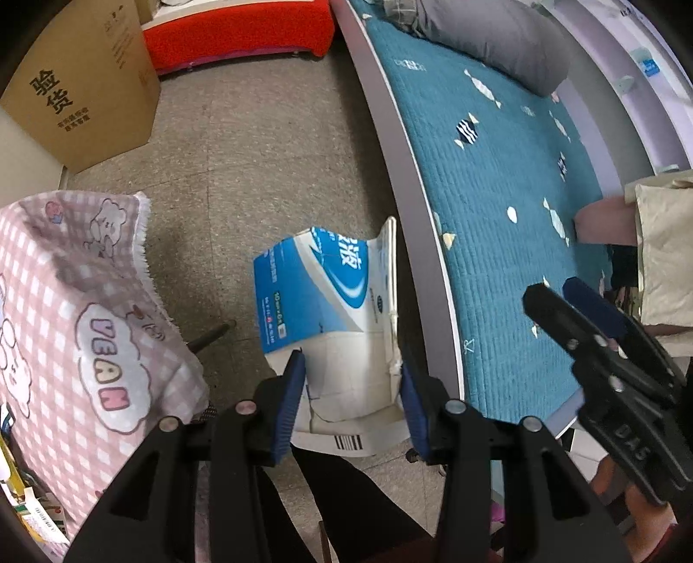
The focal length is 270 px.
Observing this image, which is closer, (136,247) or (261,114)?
(136,247)

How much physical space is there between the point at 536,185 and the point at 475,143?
10.36 inches

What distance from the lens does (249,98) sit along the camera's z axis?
831 millimetres

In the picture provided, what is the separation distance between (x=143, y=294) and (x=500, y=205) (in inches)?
30.02

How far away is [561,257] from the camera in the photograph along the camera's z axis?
63.2 cm

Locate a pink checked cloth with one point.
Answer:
[72, 312]

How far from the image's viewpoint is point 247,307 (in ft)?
2.622

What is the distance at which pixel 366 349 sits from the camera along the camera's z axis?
0.118 metres

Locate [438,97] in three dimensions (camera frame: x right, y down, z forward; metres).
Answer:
(0.239, -0.514, 0.547)

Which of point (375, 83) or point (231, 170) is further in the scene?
point (231, 170)

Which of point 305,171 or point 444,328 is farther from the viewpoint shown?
point 305,171

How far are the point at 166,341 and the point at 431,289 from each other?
521mm

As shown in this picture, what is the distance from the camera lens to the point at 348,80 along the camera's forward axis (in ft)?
3.121

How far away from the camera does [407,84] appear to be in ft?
1.725

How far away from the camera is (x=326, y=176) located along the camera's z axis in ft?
2.947

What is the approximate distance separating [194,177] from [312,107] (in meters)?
0.546

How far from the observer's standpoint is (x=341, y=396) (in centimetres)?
11.3

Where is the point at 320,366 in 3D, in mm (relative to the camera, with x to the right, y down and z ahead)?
(-13, 34, 117)
